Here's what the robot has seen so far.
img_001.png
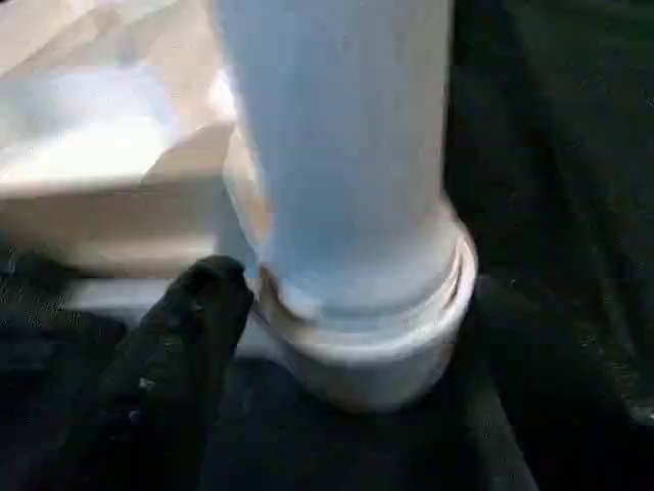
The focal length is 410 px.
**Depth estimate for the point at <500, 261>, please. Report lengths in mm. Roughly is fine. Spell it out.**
One hundred forty-eight millimetres.

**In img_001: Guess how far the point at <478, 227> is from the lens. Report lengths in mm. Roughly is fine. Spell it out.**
One hundred sixty-two millimetres.

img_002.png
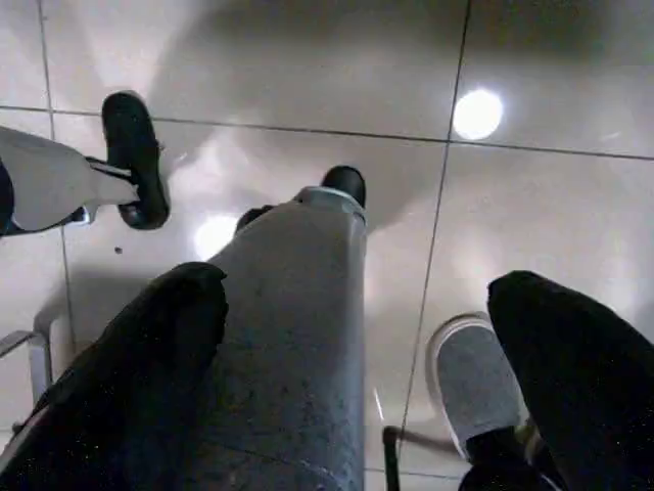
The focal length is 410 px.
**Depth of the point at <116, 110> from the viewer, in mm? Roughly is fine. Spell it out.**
Four hundred seventy-nine millimetres.

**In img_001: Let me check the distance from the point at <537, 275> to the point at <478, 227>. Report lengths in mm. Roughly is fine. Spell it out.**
Thirty millimetres.

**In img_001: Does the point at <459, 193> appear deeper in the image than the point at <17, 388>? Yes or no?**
Yes.

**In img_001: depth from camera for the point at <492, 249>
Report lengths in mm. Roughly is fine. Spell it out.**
One hundred fifty-three millimetres.

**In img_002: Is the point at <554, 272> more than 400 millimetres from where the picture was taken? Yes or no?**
Yes.

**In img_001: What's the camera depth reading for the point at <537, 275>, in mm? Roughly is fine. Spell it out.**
One hundred forty-one millimetres.

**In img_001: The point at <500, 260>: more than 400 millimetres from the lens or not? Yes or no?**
No.

